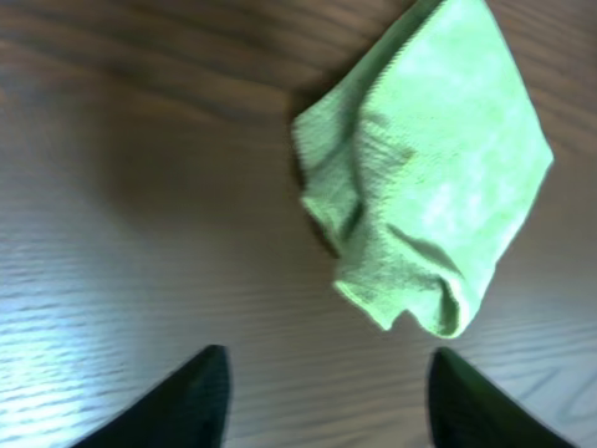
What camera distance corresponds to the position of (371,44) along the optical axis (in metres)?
0.211

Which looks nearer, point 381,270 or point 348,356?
point 381,270

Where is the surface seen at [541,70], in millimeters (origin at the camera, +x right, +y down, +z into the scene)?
(169, -107, 269)

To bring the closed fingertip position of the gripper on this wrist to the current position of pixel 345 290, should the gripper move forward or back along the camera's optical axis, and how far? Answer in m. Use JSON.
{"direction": "forward", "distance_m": 0.095}

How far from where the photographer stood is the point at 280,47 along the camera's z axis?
19.2 centimetres

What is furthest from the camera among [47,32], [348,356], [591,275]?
[591,275]

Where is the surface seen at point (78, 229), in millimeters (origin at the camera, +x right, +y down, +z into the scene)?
(-88, 2, 168)

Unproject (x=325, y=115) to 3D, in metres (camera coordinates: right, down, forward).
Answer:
(0.013, -0.053, 0.195)

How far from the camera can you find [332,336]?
22.5cm

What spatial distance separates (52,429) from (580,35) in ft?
1.303

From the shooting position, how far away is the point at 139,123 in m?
0.172

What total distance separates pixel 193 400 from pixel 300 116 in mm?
150

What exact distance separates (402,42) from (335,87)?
0.135 ft

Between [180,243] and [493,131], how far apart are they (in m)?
0.163

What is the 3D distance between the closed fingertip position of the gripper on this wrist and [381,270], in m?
0.096

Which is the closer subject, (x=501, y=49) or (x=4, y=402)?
(x=4, y=402)

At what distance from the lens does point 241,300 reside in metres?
0.200

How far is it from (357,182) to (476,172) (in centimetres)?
6.5

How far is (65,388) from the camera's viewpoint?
6.83 inches

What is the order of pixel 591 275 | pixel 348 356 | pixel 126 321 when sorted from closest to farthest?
pixel 126 321, pixel 348 356, pixel 591 275

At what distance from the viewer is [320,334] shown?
0.221m

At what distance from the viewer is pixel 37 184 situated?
0.161 m

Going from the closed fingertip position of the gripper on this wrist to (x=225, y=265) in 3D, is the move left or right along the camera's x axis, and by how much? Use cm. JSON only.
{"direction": "left", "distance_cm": 4.0}

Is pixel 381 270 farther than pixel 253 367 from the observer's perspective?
No

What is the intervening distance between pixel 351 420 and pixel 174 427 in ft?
0.650

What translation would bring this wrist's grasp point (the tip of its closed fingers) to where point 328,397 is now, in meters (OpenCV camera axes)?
(0.012, 0.065, 0.134)

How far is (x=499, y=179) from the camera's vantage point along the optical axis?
0.207 meters
